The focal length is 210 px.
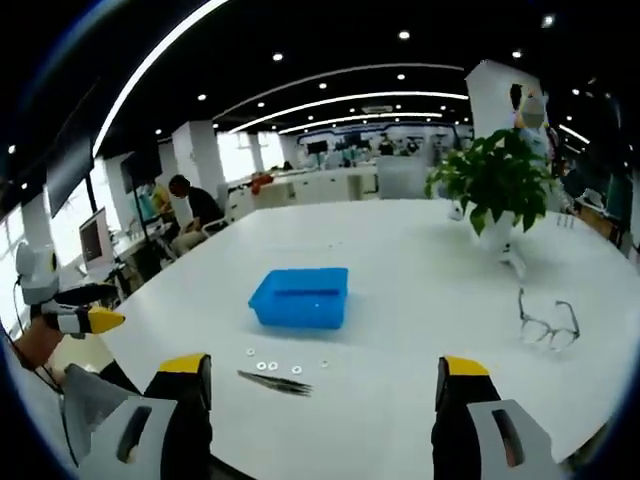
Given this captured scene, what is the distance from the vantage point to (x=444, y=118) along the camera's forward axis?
413.5 cm

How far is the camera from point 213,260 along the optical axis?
692 mm

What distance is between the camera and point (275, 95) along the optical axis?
3451mm

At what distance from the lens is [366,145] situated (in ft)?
16.015

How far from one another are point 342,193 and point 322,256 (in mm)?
2310

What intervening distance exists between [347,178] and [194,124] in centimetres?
325.1

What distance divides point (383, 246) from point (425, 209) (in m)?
0.424

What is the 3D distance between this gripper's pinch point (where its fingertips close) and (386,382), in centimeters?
17.3

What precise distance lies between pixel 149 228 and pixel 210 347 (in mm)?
2399

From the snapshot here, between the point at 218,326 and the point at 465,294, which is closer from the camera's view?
the point at 465,294

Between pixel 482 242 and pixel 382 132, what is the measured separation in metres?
5.356

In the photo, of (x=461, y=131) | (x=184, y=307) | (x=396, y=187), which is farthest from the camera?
(x=461, y=131)

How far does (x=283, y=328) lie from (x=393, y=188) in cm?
152.3

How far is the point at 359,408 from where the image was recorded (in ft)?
0.682

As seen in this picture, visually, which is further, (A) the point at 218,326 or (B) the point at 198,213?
(B) the point at 198,213

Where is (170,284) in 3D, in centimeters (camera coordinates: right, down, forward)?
(-51.4, 9.7, 57.5)

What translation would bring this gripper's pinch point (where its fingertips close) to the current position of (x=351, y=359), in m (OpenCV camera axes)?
(0.038, 0.090, 0.156)

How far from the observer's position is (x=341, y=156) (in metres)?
5.149

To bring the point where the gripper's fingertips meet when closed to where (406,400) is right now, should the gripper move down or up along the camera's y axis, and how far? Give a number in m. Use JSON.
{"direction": "down", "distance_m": 0.119}

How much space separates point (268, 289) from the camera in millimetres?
419

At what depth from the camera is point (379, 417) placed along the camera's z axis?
191 mm

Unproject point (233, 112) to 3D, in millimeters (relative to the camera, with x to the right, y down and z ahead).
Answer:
(-2039, -3279, 3697)

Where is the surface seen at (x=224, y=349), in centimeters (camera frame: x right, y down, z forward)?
(-17.5, 16.7, 32.1)

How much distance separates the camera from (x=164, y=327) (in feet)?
1.248

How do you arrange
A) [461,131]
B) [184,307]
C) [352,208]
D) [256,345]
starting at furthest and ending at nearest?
[461,131], [352,208], [184,307], [256,345]

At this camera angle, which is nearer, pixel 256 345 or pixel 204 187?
pixel 256 345

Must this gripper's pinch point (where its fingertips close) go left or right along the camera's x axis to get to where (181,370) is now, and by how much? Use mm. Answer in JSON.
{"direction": "left", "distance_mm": 70}
